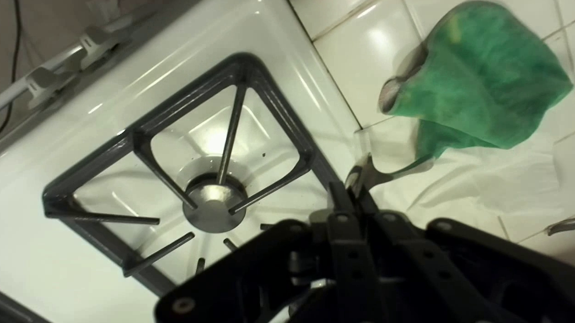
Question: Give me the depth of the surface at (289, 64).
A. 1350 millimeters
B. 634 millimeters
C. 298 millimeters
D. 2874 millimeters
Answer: C

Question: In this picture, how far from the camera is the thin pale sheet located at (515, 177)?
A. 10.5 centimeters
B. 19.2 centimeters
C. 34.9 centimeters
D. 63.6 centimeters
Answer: C

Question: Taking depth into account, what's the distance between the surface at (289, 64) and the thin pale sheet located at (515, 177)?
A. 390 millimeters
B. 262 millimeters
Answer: B

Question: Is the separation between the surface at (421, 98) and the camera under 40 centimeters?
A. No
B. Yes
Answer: B

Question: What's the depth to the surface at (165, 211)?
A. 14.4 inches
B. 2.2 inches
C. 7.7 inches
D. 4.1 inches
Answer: A

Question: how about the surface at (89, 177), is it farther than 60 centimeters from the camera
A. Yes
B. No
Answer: B

